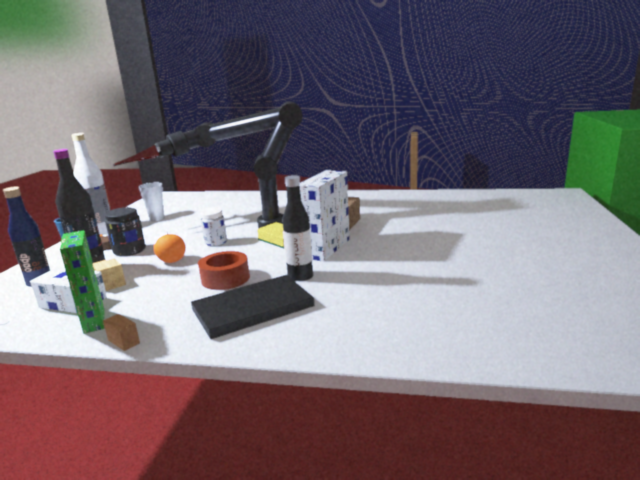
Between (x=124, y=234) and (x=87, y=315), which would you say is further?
(x=124, y=234)

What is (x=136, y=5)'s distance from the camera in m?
2.360

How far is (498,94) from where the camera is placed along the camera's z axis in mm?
3773

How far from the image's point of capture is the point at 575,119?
1.797m

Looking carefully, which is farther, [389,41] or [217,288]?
[389,41]

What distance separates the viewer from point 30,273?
1.088 metres

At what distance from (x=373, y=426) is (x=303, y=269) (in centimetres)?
84.7

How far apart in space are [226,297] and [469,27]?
360.0cm

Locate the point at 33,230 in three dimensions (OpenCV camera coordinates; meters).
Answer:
(-0.659, -0.022, 1.072)

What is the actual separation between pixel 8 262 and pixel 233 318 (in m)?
3.143

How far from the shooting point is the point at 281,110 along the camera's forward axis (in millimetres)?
1242

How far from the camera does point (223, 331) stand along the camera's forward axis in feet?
2.784

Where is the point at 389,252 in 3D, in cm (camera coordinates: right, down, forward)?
(17.4, 3.1, 116.6)

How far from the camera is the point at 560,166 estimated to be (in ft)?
12.124

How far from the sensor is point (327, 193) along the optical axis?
1111mm

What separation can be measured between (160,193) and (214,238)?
366 mm

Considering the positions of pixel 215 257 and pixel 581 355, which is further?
pixel 215 257

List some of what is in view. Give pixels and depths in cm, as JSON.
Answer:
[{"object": "bottle", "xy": [25, 238], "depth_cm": 106.1}]
